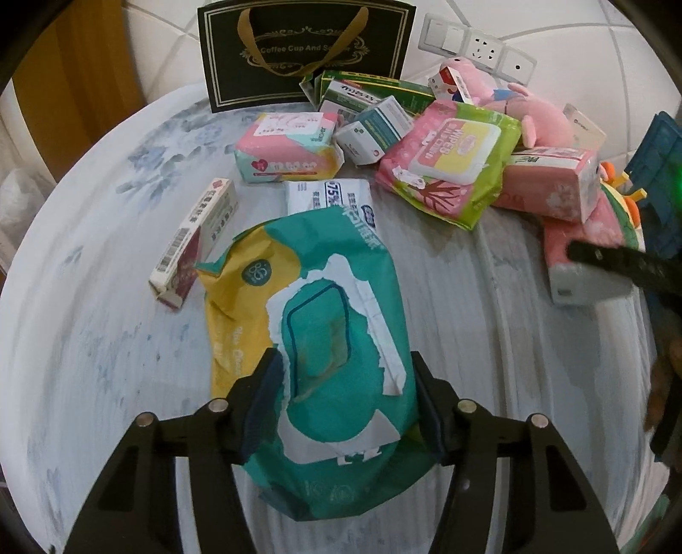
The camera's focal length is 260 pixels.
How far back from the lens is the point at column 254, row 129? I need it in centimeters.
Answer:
Looking through the camera, the point at column 254, row 129 is about 19.1 cm away.
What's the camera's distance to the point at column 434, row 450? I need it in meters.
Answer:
The estimated depth of the point at column 434, row 450 from the camera is 0.067 m.
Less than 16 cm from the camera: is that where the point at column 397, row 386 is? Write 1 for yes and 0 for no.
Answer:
1
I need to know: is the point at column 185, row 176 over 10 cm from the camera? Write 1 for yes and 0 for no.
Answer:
1
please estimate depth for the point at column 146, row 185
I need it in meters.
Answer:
The camera sees the point at column 146, row 185 at a depth of 0.213 m.
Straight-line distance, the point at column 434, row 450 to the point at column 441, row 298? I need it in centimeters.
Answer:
The straight-line distance between the point at column 434, row 450 and the point at column 441, row 298 is 12.7 cm.
